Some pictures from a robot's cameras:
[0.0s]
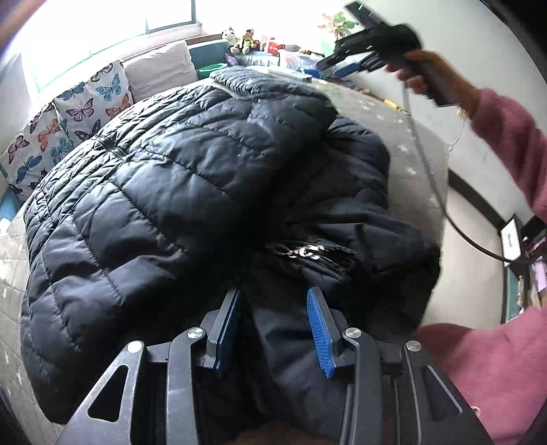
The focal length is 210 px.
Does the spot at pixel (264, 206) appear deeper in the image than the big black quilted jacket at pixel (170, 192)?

Yes.

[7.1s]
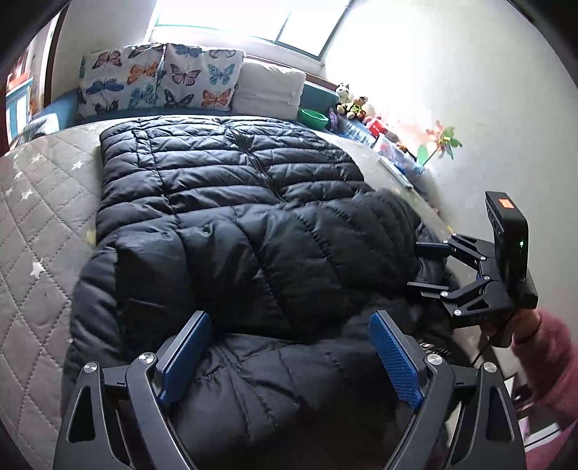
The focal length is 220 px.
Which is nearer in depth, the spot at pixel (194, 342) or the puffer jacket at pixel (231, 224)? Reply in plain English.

The nearer one is the spot at pixel (194, 342).

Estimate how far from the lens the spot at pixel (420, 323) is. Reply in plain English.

Maybe 7.8 in.

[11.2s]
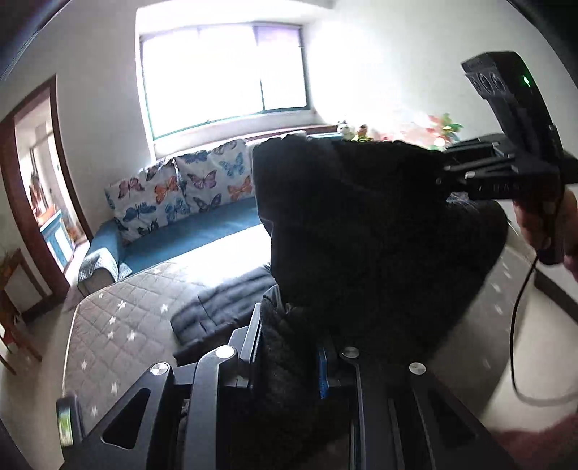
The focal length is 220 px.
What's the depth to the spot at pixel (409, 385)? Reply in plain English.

Somewhere near 2.3 in.

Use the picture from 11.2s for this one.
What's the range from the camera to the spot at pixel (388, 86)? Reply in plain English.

Depth: 73.8 in.

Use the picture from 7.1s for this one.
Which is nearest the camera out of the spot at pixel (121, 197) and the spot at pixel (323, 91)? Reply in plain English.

The spot at pixel (121, 197).

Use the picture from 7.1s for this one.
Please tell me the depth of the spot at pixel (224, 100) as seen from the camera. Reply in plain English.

Around 57.0 in.

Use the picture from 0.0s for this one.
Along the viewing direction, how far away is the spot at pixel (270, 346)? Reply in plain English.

Its depth is about 4.1 in.

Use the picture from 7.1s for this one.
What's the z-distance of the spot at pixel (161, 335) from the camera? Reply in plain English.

Estimated at 4.4 in.

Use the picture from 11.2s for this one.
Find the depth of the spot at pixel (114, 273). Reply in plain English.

Around 42.9 in.

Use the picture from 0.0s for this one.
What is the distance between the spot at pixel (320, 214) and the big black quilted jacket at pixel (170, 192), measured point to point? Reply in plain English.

They're about 4.4 in apart.

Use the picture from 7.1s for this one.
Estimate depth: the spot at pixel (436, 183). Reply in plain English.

Roughly 62.8 in.

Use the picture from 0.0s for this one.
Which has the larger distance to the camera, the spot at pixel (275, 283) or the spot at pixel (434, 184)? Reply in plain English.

Looks like the spot at pixel (434, 184).

